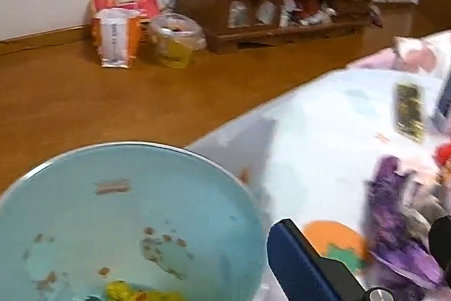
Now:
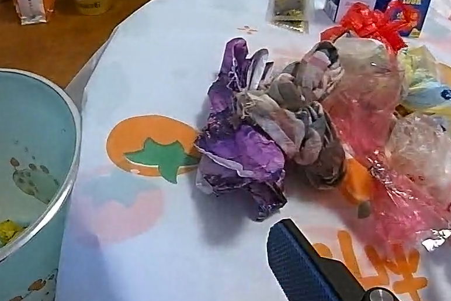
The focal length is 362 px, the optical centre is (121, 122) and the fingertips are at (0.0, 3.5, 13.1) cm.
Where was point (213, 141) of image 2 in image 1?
[387, 252]
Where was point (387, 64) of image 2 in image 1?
out of view
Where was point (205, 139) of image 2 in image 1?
[380, 249]
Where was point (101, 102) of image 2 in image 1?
[286, 203]
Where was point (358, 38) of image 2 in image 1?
out of view
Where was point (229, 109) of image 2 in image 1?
[400, 227]
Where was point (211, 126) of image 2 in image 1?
[385, 239]
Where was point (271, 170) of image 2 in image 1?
[435, 280]
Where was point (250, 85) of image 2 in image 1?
[403, 201]
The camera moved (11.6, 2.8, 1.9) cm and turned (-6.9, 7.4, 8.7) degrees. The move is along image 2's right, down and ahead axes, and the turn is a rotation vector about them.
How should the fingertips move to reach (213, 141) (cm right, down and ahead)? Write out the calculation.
Match in image 1: (387, 252)
Lens distortion: too large to triangulate
Estimated depth ≈ 20.0 cm
Right of the camera = (x - centre x) × depth / focal length = (213 - 121) × 20.0 / 362 = 5.1 cm
Down from the camera = (y - centre y) × depth / focal length = (141 - 122) × 20.0 / 362 = 1.0 cm
From the fingertips = (right, down, depth) - fingertips = (5.1, 1.0, 20.0) - (0.0, 3.5, 13.1) = (5.1, -2.5, 6.9) cm
Between the fingers? no
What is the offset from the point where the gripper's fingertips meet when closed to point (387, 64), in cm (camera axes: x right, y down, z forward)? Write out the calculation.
Match in image 1: out of view, so can't triangulate
Estimated depth ≈ 20.7 cm
Right of the camera ≈ 19.2 cm
Down from the camera ≈ -4.2 cm
From the fingertips = (right, down, depth) - fingertips = (19.2, -4.2, 20.7) - (0.0, 3.5, 13.1) = (19.2, -7.7, 7.6) cm
Between the fingers? no
